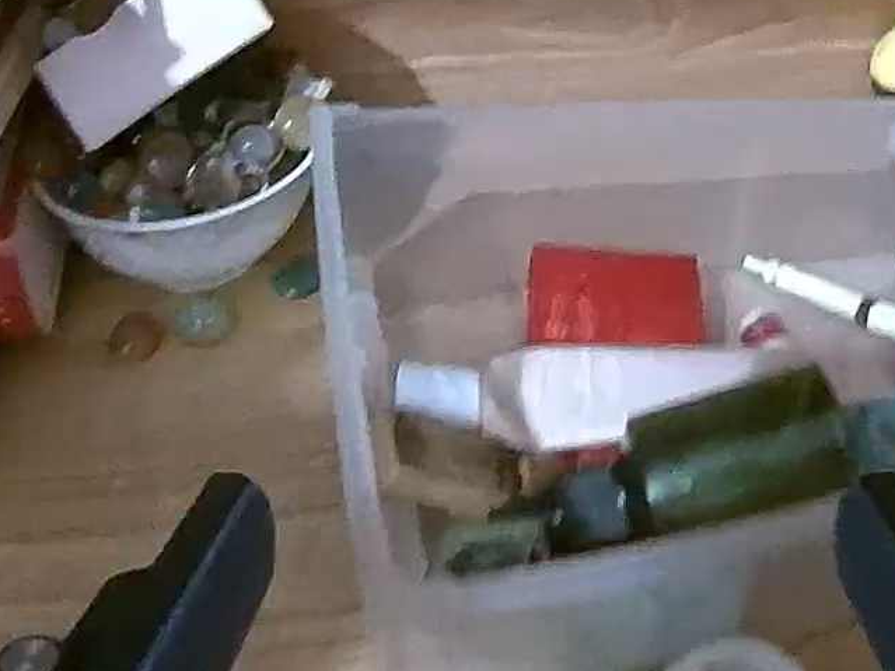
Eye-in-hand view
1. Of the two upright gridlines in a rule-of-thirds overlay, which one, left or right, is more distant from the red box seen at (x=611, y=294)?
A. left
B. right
A
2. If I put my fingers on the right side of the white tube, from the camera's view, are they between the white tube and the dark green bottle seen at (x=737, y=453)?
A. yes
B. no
A
